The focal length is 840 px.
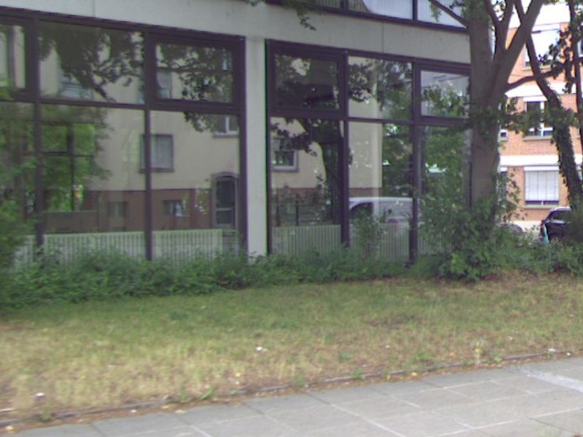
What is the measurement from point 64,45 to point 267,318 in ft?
22.9

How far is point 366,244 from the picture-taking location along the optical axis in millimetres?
14012

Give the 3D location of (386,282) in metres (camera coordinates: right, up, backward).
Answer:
(1.34, -0.86, -11.80)

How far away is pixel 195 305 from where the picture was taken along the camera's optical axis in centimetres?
985

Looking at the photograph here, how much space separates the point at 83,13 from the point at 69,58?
359 centimetres

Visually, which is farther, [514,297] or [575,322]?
[514,297]

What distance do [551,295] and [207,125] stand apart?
1038 centimetres

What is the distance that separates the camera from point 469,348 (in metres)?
7.60

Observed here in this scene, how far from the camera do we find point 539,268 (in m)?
12.8

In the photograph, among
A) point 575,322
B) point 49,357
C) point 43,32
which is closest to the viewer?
point 49,357

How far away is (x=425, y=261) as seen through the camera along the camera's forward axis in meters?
12.9

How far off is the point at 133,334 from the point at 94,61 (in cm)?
884

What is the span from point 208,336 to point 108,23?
19.0 feet

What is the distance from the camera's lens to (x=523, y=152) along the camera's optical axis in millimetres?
44558

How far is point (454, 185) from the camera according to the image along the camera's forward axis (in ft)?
40.3

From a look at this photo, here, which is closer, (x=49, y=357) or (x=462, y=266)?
(x=49, y=357)

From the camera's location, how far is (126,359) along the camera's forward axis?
6838 millimetres

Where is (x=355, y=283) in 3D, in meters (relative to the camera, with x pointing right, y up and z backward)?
(0.92, -0.89, -12.10)

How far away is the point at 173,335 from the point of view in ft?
25.7

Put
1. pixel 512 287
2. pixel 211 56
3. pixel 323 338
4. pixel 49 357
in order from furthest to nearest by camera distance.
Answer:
pixel 211 56 → pixel 512 287 → pixel 323 338 → pixel 49 357

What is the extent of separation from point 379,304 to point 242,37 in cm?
495

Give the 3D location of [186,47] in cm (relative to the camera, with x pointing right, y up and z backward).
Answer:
(-155, 256, -1381)

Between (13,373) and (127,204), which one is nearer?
(13,373)
